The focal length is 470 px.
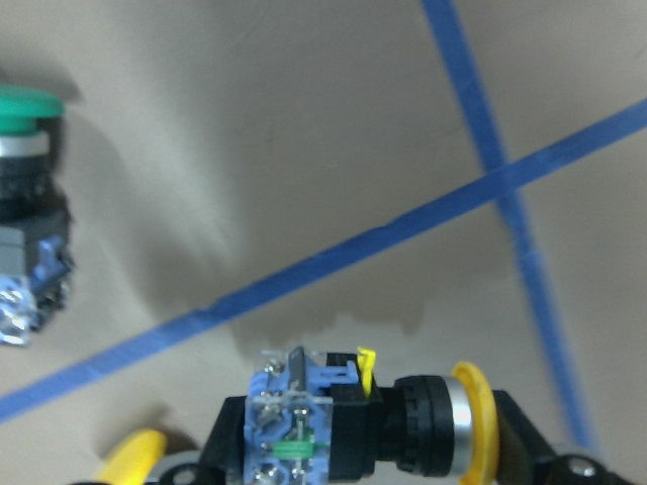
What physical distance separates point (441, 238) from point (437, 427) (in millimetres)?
73

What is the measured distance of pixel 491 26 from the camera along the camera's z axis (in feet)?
0.528

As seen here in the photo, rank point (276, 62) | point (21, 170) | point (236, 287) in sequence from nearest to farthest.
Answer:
point (21, 170) < point (276, 62) < point (236, 287)

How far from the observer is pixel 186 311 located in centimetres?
18.0

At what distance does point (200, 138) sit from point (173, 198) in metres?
0.024

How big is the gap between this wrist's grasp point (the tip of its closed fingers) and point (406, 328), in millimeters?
42

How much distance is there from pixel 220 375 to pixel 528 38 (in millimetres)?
169

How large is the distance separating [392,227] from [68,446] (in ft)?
0.520

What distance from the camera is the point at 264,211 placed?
171 millimetres

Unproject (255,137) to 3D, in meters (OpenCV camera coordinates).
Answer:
(-0.025, -0.037, 0.164)

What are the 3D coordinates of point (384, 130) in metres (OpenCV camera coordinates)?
(0.021, -0.041, 0.167)

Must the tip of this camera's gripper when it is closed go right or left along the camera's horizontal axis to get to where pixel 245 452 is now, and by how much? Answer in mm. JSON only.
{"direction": "left", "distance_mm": 35}

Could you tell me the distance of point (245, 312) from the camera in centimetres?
18.1

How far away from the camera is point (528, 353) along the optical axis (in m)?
0.197

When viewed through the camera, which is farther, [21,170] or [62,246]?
[62,246]

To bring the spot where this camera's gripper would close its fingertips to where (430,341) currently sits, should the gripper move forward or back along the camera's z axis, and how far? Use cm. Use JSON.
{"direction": "forward", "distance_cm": 3.1}

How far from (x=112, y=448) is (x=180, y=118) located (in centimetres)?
13.7

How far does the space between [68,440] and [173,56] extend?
0.156 metres

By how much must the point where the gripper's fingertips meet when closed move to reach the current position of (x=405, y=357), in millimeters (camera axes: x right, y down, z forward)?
(20, -11, 32)

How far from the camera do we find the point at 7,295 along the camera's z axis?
0.143 meters

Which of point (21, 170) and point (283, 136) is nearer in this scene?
point (21, 170)

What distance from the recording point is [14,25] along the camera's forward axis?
149 mm

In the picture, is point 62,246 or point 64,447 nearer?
point 62,246

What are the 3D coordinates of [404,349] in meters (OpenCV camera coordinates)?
(0.032, 0.043, 0.191)

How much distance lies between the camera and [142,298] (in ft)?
0.581

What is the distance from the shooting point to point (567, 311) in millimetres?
193

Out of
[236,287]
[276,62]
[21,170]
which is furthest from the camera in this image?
[236,287]
